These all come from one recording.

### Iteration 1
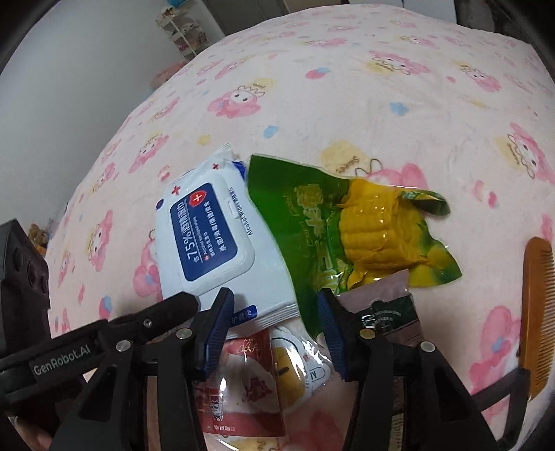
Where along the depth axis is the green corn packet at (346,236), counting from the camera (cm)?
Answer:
11.7 cm
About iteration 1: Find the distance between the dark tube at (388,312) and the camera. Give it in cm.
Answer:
10.0 cm
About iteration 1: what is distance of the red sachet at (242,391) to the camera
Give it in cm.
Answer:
10.9 cm

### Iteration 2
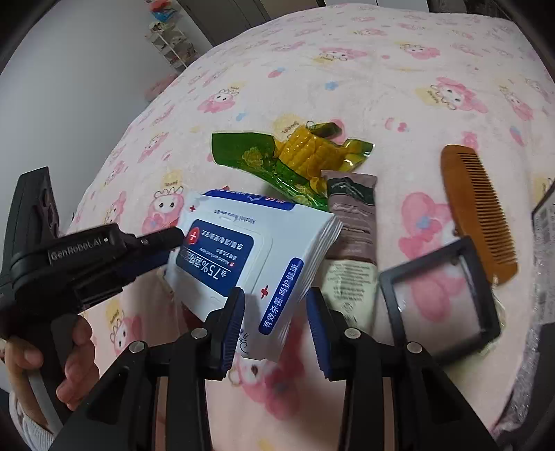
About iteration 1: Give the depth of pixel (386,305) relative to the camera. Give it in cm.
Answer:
10.2 cm

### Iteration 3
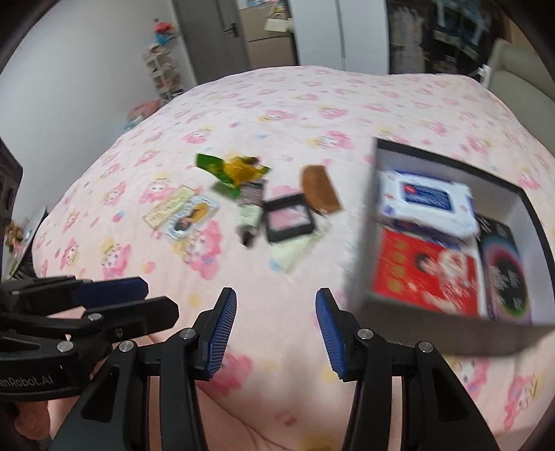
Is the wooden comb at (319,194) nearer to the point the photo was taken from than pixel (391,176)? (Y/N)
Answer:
N
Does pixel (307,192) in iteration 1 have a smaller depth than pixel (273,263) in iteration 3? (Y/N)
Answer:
Y
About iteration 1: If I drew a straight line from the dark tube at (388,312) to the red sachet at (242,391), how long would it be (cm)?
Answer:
10.1 cm
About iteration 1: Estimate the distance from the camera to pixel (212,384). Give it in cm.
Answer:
11.6 cm
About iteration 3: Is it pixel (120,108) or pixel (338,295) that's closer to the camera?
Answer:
Pixel (338,295)
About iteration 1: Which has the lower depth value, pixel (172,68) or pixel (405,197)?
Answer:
Pixel (405,197)
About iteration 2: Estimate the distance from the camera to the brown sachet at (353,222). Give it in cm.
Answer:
14.0 cm
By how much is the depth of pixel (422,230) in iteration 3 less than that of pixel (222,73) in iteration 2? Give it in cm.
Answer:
17.4 cm
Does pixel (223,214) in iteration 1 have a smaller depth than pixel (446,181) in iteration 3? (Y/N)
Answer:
Y
